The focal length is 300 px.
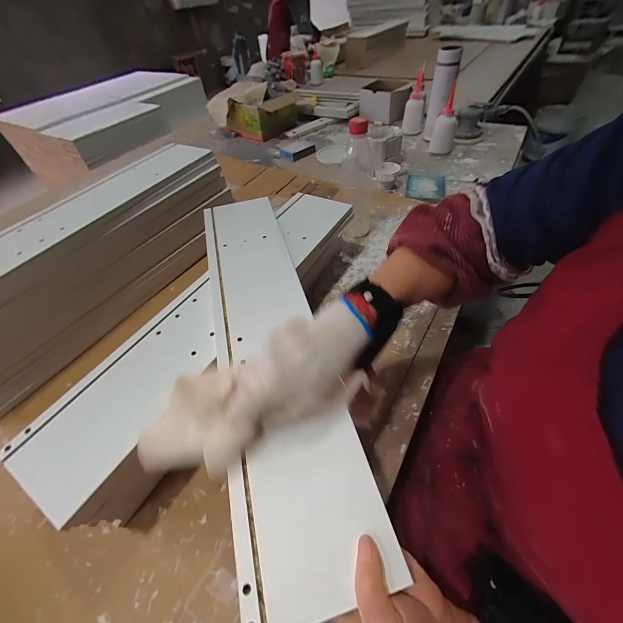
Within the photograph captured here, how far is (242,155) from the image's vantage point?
1017mm

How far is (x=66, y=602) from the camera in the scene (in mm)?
302

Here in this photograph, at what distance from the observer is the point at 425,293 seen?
0.296 meters

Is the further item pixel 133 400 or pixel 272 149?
pixel 272 149

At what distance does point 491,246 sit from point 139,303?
0.570 meters

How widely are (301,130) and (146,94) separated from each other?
1253 millimetres

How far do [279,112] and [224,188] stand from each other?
0.582 meters

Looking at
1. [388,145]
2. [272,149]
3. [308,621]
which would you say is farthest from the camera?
[272,149]

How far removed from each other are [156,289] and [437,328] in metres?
0.520

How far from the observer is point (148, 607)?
11.63 inches

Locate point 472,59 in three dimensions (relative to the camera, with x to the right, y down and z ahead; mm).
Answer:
(882, -1380, 1627)

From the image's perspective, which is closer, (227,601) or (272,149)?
(227,601)

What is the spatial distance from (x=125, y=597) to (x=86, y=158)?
69.97 inches

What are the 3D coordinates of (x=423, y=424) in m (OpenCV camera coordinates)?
(0.168, 0.170, 0.446)

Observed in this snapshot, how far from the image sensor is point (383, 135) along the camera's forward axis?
0.861m

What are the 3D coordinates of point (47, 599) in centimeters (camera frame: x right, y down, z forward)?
(-27.1, 29.6, 30.5)

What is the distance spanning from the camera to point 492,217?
0.879 feet

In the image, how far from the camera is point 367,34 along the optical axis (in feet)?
5.531

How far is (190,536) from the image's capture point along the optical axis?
0.330 metres

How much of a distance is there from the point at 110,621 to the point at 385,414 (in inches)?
14.03

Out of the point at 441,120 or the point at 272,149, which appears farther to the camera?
the point at 272,149

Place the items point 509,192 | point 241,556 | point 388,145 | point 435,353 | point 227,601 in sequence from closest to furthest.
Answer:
point 241,556, point 509,192, point 227,601, point 435,353, point 388,145

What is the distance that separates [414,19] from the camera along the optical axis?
1940 mm
